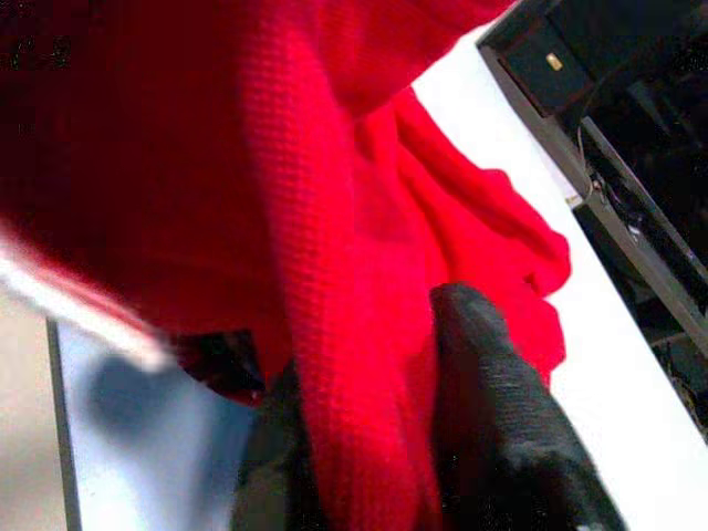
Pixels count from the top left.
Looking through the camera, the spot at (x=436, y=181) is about 30.9 centimetres away.
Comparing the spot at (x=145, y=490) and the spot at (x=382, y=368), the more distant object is the spot at (x=145, y=490).
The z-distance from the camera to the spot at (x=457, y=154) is 30.6 centimetres.
